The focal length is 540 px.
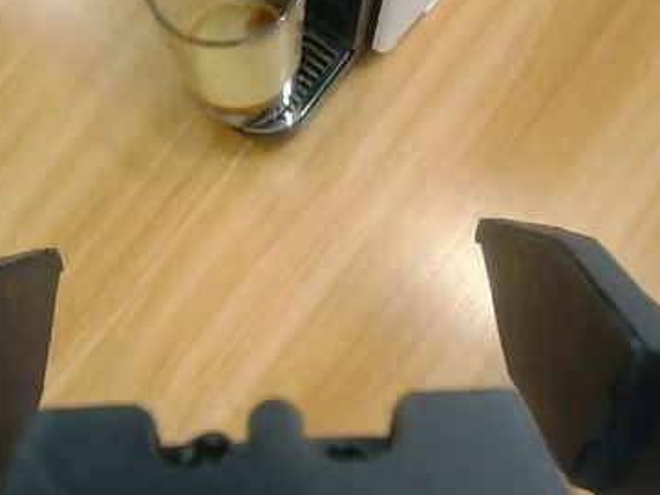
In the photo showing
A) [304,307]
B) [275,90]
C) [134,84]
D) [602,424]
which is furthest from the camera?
[134,84]

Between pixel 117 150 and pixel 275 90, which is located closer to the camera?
pixel 275 90

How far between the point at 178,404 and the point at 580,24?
0.338 meters

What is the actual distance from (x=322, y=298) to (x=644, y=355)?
245mm

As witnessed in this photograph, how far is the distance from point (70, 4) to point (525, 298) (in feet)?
1.189

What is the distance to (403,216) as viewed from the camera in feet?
1.088

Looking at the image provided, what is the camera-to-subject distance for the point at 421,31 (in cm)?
36.2

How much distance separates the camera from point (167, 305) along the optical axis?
1.013 feet

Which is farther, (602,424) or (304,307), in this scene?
(304,307)

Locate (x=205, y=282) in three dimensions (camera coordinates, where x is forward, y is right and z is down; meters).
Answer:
(0.314, -0.073, 0.020)

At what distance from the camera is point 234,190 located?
32.9cm

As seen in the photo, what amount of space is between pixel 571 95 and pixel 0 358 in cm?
35.5

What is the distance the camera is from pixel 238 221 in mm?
324

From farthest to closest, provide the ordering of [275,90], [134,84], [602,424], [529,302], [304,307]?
[134,84] → [304,307] → [275,90] → [529,302] → [602,424]

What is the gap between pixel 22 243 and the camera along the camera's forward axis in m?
0.311

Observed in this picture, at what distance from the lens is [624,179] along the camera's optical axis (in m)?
0.346

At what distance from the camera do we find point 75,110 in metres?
0.334

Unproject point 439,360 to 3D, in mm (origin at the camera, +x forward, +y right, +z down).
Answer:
(313, 62, 64)

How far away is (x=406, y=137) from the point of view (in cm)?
34.4

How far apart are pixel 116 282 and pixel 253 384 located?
0.102m

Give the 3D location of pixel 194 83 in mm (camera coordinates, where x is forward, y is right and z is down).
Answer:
(275, -69, -83)

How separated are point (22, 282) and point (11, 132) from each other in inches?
11.11
